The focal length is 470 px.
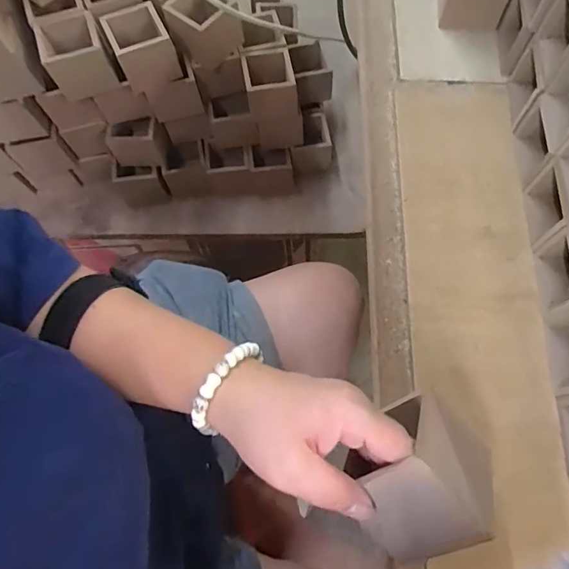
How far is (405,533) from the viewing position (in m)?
0.268

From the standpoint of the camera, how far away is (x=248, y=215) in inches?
28.11

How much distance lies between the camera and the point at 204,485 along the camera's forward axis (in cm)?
42.4

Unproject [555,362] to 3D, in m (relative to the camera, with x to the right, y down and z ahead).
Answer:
(0.217, 0.061, 0.360)

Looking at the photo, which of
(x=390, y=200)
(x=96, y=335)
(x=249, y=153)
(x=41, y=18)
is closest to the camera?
(x=96, y=335)

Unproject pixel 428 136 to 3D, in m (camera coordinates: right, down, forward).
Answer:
(0.141, -0.146, 0.439)

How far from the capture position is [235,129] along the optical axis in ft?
2.130

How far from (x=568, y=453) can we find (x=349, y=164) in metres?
0.502

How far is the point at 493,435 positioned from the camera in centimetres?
35.1

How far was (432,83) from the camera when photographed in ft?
1.479

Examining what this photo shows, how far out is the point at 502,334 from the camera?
0.374 metres

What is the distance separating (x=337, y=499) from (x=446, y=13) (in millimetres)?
655

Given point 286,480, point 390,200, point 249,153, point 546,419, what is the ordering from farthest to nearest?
point 249,153, point 390,200, point 546,419, point 286,480

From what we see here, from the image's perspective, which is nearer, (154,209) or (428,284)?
(428,284)

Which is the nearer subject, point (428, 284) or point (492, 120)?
point (428, 284)

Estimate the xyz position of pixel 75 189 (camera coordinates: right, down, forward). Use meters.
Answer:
(-0.298, -0.140, 0.706)

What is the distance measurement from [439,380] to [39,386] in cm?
27.4

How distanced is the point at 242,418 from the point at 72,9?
514 mm

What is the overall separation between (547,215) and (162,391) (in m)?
0.350

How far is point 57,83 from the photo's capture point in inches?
21.50

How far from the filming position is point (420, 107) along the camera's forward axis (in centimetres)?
44.8

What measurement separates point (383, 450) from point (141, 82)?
1.653ft

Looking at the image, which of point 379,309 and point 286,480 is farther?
point 379,309
